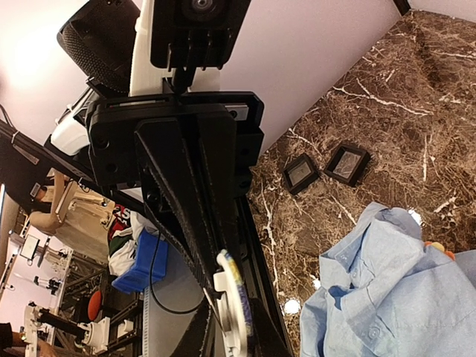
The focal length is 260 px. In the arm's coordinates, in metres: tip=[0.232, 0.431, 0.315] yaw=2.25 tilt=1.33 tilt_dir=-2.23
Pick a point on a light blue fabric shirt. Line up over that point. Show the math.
Light blue fabric shirt: at (394, 297)
Where the gripper would land: (371, 334)
Offset right in the picture ≈ 0.035 m
Offset up in the picture ≈ 0.024 m
Picture right, in the arm's axes = (cos(yaw), sin(yaw)) = (cos(2.25), sin(2.25)) = (-0.628, 0.778)
Picture up, in the arm's axes = (-sin(yaw), cos(yaw)) = (-0.778, -0.628)
Move = offset right × picture right + offset up × picture up = 0.035 × (-0.628, 0.778) + 0.024 × (-0.778, -0.628) = (-0.041, 0.012) m
Target = tip + move = (0.232, 0.431) + (-0.041, 0.012) = (0.191, 0.443) m
Distance to move = √((-0.041)² + 0.012²) = 0.043 m
Already lined up (within 0.02 m)? 0.043 ≥ 0.02, so no
